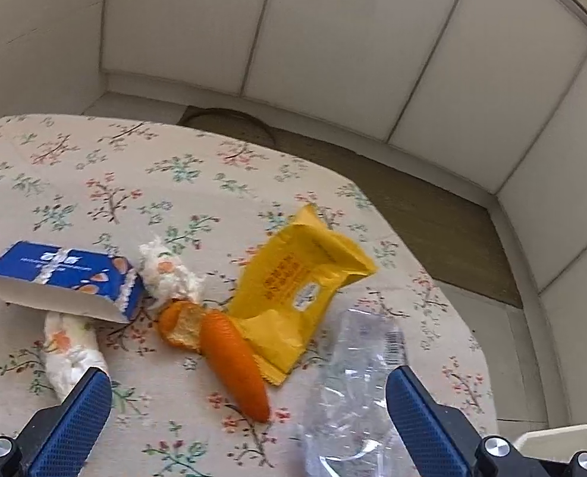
Checking: how far is the spot at (38, 2) from my camera right now?
a: 35.9 inches
b: 18.0 inches
c: 25.4 inches
b
Is the torn yellow foil snack wrapper located at (293, 296) further away from the camera than the flattened blue-and-white paper carton located at (67, 278)?
a: Yes
b: No
a
Which one is closer up, the curled orange peel located at (180, 326) or the spot at (173, 16)?
a: the curled orange peel located at (180, 326)
b: the spot at (173, 16)
a
Estimate the camera's range to the spot at (468, 303).
a: 53.4 inches
b: 30.5 inches
b
The spot at (173, 146) is how far from the camera?
a: 14.2 inches
b: 30.6 inches
a
What's the camera's distance to the spot at (64, 436)?
a: 5.6 inches
b: 2.6 inches
b
